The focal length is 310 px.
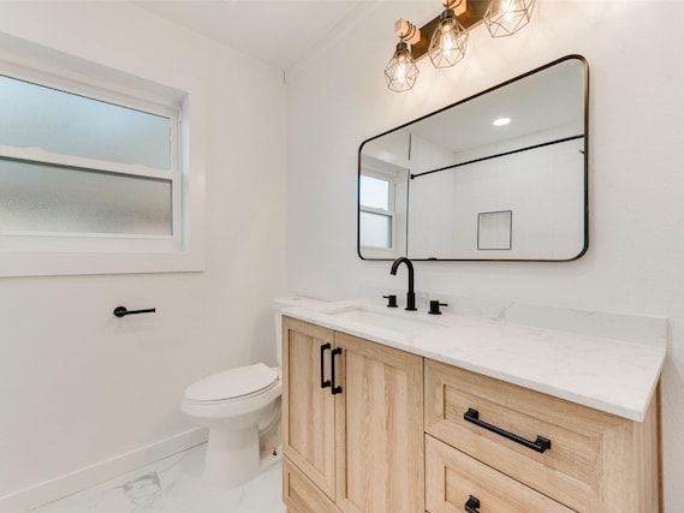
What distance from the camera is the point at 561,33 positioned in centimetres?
107

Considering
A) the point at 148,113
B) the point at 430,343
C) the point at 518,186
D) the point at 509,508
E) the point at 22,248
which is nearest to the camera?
the point at 509,508

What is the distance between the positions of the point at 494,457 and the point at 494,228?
808 mm

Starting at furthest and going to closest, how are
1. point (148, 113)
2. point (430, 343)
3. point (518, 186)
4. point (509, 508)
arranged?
point (148, 113)
point (518, 186)
point (430, 343)
point (509, 508)

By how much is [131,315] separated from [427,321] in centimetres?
154

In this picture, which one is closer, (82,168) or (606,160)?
(606,160)

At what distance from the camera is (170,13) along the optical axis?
171cm

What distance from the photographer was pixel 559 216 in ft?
3.56

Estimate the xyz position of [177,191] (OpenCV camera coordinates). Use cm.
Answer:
(-103, -40, 190)

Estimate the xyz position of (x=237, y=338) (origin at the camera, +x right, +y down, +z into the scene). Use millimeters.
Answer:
(-700, 544, 2055)

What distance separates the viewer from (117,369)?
63.6 inches

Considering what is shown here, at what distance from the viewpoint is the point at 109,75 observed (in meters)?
1.63

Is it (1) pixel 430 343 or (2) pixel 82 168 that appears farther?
(2) pixel 82 168

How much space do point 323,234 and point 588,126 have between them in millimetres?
1340

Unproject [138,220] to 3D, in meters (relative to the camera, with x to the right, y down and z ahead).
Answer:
(-1.20, -0.21, 1.79)

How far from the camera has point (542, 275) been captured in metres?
1.13

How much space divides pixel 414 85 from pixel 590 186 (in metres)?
0.87

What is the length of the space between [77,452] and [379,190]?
202 centimetres

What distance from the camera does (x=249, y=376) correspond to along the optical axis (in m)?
1.67

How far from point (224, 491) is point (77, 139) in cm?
196

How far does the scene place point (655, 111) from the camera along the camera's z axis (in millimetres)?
918

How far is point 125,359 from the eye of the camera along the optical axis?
164 cm

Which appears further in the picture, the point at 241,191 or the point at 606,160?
the point at 241,191
